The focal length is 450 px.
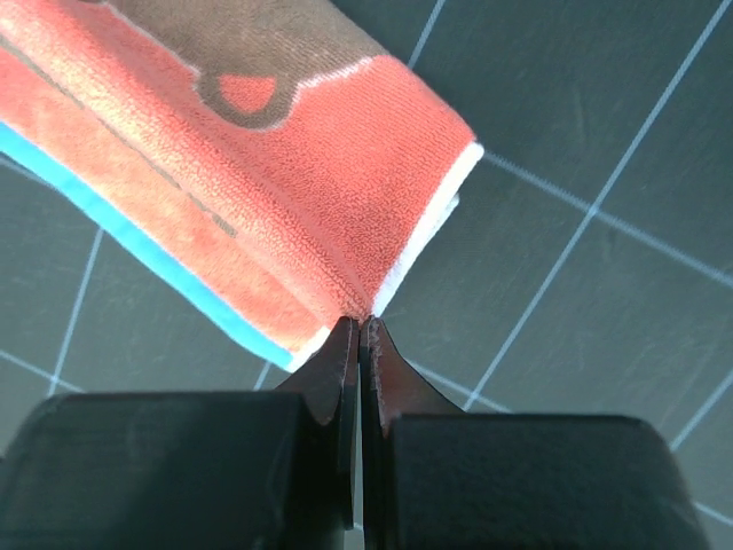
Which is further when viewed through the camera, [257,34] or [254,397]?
[257,34]

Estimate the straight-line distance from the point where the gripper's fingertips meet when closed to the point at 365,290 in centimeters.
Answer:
1.4

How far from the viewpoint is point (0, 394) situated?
0.266 meters

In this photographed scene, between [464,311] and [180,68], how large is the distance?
164 millimetres

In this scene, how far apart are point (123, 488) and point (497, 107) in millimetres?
204

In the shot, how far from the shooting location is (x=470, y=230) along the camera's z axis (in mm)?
213

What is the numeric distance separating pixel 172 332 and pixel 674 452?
278 millimetres

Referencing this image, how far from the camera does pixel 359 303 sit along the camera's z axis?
0.148m

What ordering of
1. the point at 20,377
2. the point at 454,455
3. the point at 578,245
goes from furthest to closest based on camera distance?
the point at 20,377 > the point at 578,245 > the point at 454,455

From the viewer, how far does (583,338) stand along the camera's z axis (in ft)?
0.725

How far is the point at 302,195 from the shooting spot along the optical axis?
0.163m

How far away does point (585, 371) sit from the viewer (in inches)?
8.87

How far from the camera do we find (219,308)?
224 mm

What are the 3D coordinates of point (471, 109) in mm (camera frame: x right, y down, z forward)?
(46, -74, 200)

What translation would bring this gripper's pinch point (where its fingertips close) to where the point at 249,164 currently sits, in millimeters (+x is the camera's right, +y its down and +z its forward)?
(-39, -56, 7)

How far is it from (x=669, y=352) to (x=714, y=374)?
0.025 meters

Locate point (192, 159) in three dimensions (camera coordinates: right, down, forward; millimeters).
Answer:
(-57, -37, 146)

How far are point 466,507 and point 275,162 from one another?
15.3 centimetres

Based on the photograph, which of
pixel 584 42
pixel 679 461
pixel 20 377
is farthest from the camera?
pixel 20 377

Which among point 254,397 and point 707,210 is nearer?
point 254,397

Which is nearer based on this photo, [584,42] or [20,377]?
[584,42]

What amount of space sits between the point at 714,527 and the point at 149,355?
32.2 centimetres

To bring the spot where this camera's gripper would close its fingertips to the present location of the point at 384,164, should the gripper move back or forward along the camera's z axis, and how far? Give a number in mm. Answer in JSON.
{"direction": "forward", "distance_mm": 24}

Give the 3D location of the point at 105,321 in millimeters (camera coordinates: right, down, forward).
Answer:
(-145, 26, 246)

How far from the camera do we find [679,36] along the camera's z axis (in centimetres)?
18.4

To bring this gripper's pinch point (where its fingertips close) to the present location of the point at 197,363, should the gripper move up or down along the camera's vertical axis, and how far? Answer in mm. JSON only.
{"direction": "down", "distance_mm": 31}

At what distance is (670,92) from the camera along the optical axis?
0.623ft
